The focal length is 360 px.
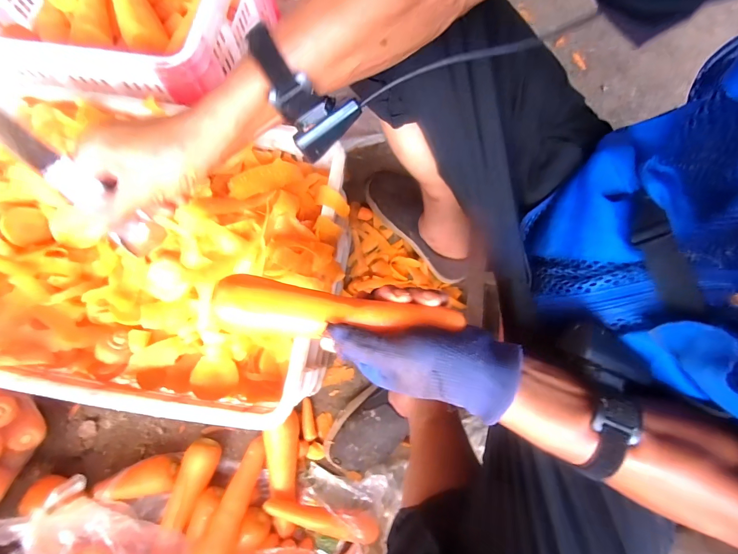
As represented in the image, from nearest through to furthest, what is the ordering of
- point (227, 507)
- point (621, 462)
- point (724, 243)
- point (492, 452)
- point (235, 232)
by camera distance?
point (724, 243) → point (621, 462) → point (492, 452) → point (235, 232) → point (227, 507)

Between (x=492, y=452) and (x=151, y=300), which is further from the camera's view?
(x=151, y=300)

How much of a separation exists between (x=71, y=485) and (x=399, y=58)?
2.287ft

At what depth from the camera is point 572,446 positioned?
0.873 feet

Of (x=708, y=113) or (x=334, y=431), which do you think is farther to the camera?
(x=334, y=431)

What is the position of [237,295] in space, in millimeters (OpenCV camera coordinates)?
(-108, 15, 292)

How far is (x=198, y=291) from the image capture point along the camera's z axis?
406mm

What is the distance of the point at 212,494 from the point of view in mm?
567

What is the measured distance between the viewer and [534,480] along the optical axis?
31.8 centimetres

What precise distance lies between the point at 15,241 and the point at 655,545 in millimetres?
711

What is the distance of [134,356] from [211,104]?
0.30 m

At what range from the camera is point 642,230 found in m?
0.30

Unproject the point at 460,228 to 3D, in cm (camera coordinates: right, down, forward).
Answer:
(14.4, -7.7, 56.4)

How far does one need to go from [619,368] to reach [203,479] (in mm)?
597

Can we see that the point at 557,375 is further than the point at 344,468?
No

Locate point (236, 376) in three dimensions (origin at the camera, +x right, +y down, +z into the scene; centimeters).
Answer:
(-15.4, 11.5, 41.5)

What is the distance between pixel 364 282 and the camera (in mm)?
668

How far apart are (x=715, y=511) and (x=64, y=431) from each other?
84.9 cm

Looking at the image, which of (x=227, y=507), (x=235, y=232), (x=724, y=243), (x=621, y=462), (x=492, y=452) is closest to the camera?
(x=724, y=243)

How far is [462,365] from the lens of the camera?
262 millimetres

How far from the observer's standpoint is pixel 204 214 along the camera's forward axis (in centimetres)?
40.8

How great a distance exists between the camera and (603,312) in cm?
31.5

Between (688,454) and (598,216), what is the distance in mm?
195
